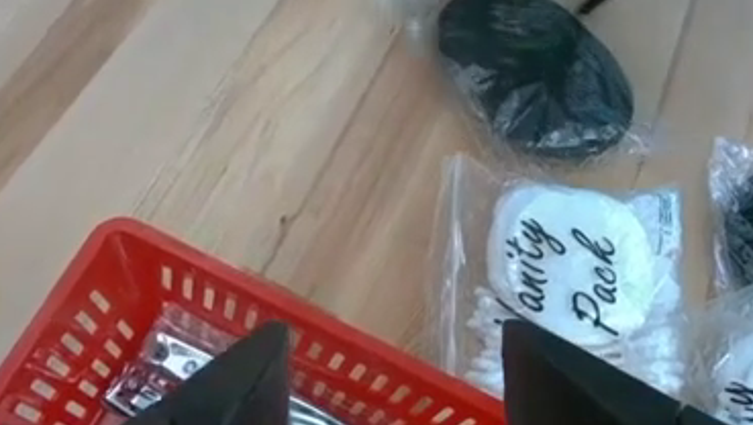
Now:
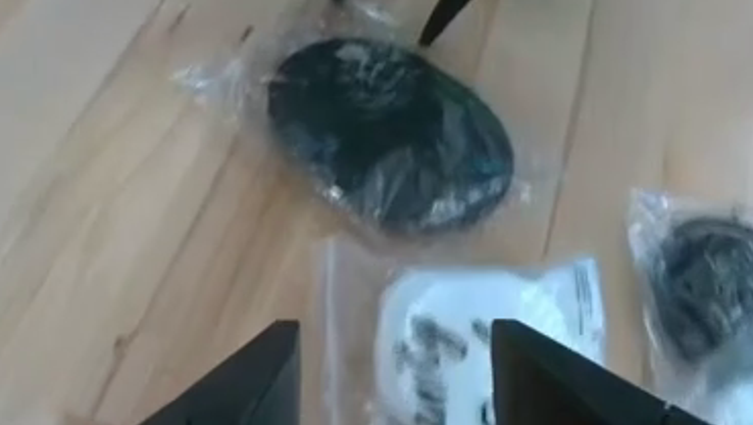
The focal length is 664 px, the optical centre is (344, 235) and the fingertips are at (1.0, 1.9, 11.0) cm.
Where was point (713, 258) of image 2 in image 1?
out of view
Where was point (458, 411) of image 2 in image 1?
[554, 295]
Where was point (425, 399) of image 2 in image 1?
[528, 283]
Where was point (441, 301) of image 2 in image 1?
[547, 210]
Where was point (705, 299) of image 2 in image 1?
out of view
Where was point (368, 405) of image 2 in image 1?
[478, 288]
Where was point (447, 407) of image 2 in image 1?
[546, 291]
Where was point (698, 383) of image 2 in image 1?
out of view
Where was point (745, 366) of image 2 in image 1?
out of view
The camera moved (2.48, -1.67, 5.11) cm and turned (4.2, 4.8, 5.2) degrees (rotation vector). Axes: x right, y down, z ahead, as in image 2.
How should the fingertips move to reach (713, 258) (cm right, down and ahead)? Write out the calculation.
In image 1: out of view, so can't triangulate
Estimated depth ≈ 25.0 cm
Right of the camera = (x − centre x) × depth ÷ focal length = (713 − 344) × 25.0 ÷ 664 = 13.9 cm
Down from the camera = (y − centre y) × depth ÷ focal length = (258 − 235) × 25.0 ÷ 664 = 0.9 cm
Offset = (right, down, depth) − fingertips = (13.9, 0.9, 25.0) − (1.0, 1.9, 11.0) = (12.9, -1.0, 14.0) cm
Is that point where the fingertips would close? no
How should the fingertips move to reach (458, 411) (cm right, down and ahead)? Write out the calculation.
In image 1: (554, 295)
Lens distortion: small
With the camera's turn undone = (554, 295) rotated by (-4.2, -4.8, -5.2) degrees = (502, 326)
Parallax in y = 326 − 411 = -85 px
Pixels from centre = 326 − 235 = 91 px
Depth = (focal length × move down − pixels from centre × move ahead) ÷ parallax = (664 × (-1.67) − 91 × 5.11) ÷ (-85) = (-1108.88 − 465.01) ÷ (-85) = -1573.89 ÷ (-85) = 18.5 cm
Right of the camera = (x − centre x) × depth ÷ focal length = (458 − 344) × 18.5 ÷ 664 = 3.2 cm
Down from the camera = (y − centre y) × depth ÷ focal length = (411 − 235) × 18.5 ÷ 664 = 4.9 cm
Offset = (right, down, depth) − fingertips = (3.2, 4.9, 18.5) − (1.0, 1.9, 11.0) = (2.2, 3.0, 7.5) cm
Is that point where the fingertips would close? no
